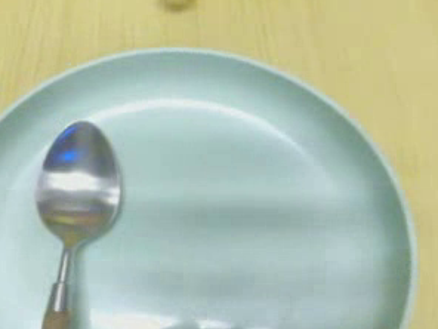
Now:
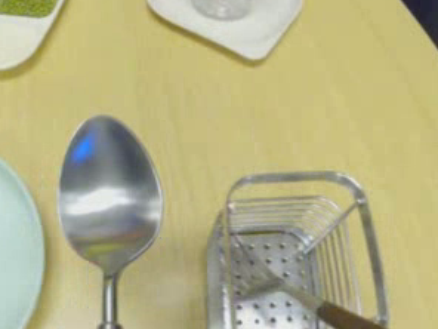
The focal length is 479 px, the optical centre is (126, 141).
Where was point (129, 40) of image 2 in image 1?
out of view
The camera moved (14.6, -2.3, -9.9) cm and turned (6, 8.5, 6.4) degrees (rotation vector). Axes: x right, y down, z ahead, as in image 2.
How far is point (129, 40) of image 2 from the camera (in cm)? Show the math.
Match in image 1: out of view, so can't triangulate
Depth by eye ≈ 42.7 cm
